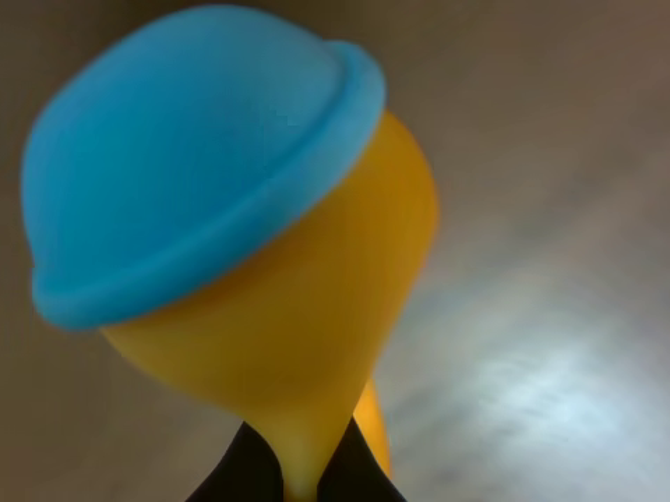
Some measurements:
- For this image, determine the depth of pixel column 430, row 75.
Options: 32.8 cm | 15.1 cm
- 15.1 cm
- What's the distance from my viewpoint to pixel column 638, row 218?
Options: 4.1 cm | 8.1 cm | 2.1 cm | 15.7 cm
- 15.7 cm
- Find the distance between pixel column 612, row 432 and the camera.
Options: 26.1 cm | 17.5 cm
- 17.5 cm
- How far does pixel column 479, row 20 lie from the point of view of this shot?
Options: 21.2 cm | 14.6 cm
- 14.6 cm
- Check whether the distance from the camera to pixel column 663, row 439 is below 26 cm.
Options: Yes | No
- Yes
